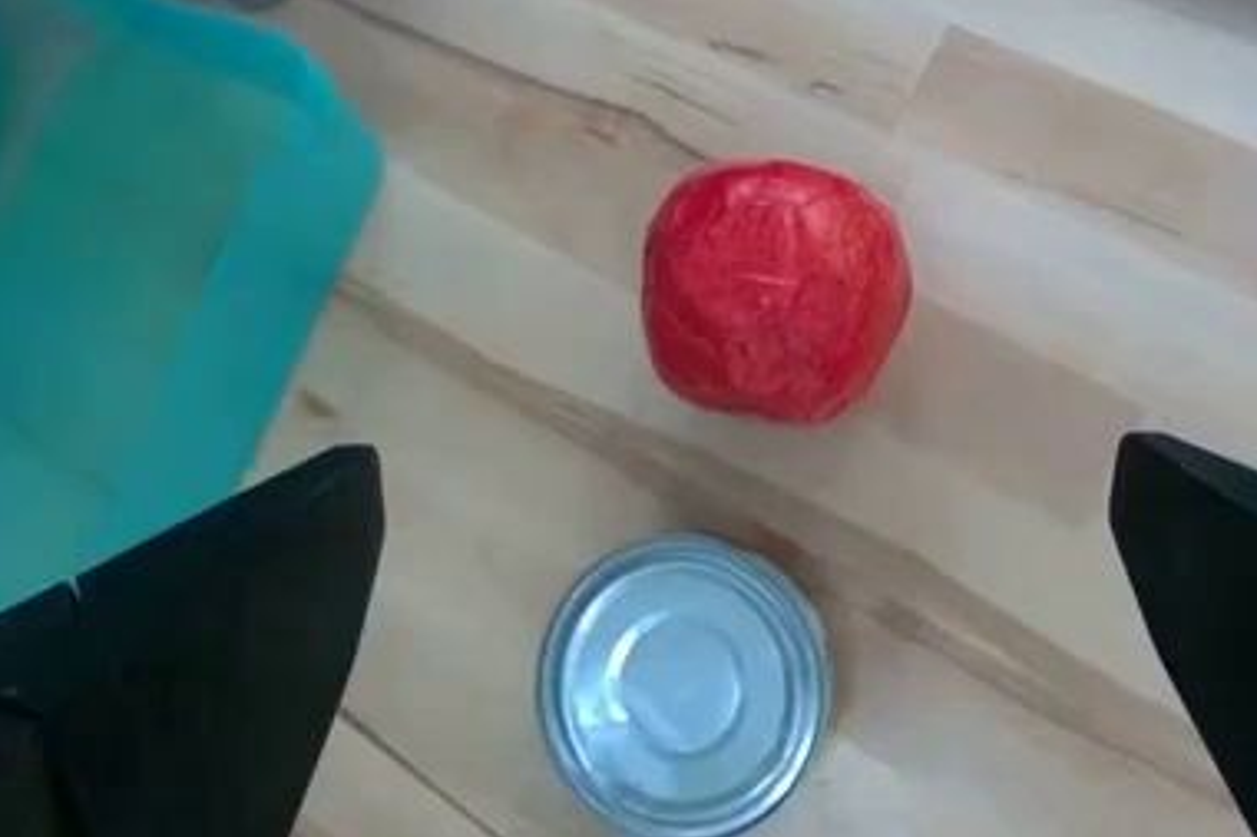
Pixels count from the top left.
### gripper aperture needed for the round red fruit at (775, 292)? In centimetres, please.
7.4 cm

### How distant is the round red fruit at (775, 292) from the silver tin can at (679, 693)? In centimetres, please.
12.0 cm

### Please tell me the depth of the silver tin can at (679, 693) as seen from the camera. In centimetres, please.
31.0 cm

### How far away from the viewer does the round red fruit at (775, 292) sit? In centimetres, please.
28.2 cm

